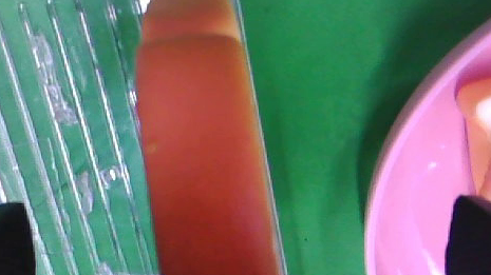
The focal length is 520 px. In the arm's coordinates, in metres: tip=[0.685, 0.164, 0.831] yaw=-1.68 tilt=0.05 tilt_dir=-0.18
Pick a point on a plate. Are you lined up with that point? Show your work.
Plate: pixel (421, 175)
Where the gripper would land: (235, 101)
Offset right in the picture ≈ 0.077 m
Offset up in the picture ≈ -0.028 m
Picture right, in the arm's axes = (cos(yaw), sin(yaw)) = (cos(-1.68), sin(-1.68)) = (-0.109, -0.994)
Picture up, in the arm's axes = (-sin(yaw), cos(yaw)) = (0.994, -0.109)
Move = offset right · picture right + offset up · picture up = 0.077 · (-0.109, -0.994) + (-0.028) · (0.994, -0.109) = (-0.036, -0.073) m
Goal = tip + move = (0.685, 0.164) + (-0.036, -0.073) = (0.649, 0.091) m
Length of the move = √((-0.036)² + (-0.073)²) = 0.081 m
Lined up (within 0.02 m)? 0.081 ≥ 0.02, so no
